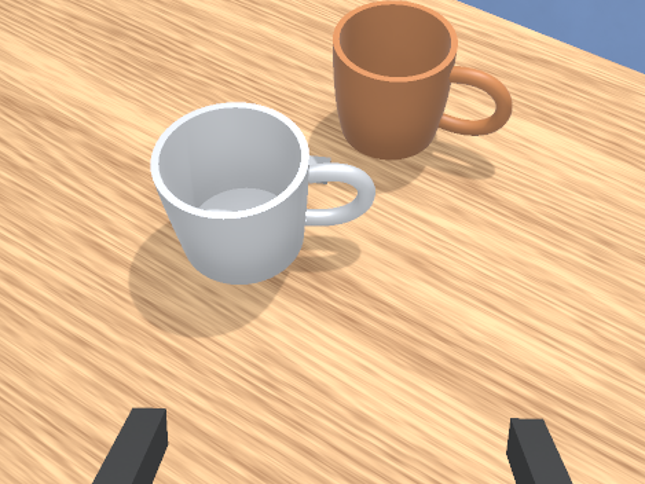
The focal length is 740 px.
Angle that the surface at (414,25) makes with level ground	89°
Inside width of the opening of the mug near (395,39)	66 millimetres
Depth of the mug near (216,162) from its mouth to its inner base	62 millimetres
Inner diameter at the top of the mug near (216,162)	74 millimetres
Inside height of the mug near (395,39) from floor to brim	62 millimetres
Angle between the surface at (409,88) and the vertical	1°
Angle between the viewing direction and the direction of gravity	37°
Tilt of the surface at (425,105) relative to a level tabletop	88°
